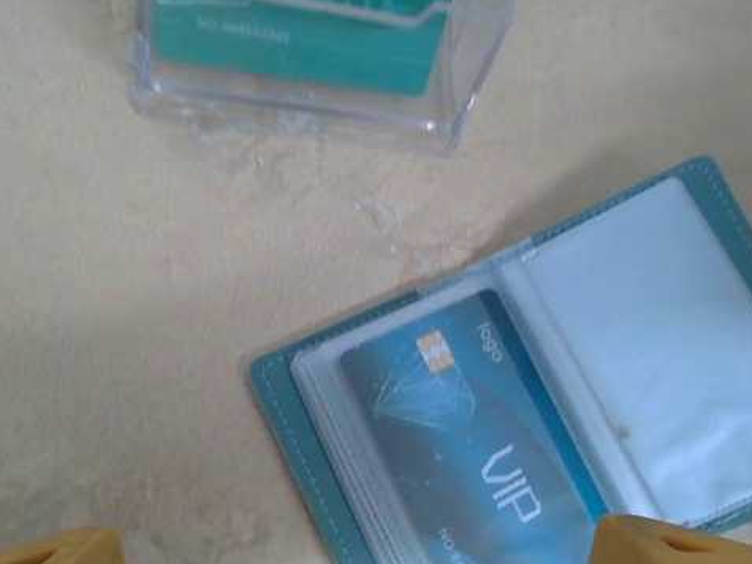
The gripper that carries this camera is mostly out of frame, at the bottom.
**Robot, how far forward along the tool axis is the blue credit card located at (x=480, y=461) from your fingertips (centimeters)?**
7.0

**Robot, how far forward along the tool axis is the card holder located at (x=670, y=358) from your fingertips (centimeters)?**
8.9

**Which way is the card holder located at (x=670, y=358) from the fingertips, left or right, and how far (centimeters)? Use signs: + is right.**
9.4

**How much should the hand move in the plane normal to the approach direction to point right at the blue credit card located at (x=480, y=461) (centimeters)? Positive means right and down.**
[3.6, 3.9]

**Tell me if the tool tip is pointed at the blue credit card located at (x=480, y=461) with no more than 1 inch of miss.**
No

